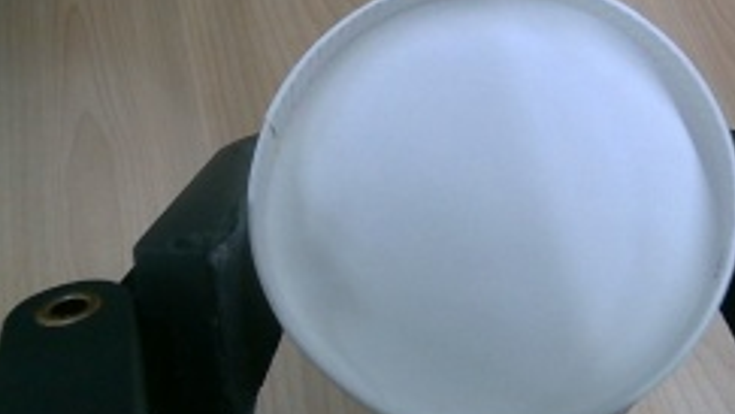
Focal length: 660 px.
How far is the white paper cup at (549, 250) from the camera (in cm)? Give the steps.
Actual size: about 5.7 cm
Edge pixels: (311, 52), (678, 358)
Size in pixels = sqrt((678 - 311)^2 + (358 - 52)^2) = 478 px
Distance = focal length * actual size / size in pixels = 660 * 5.7 / 478 = 7.9 cm
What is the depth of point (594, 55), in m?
0.08
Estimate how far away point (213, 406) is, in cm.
7.1
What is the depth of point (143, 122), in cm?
28.6
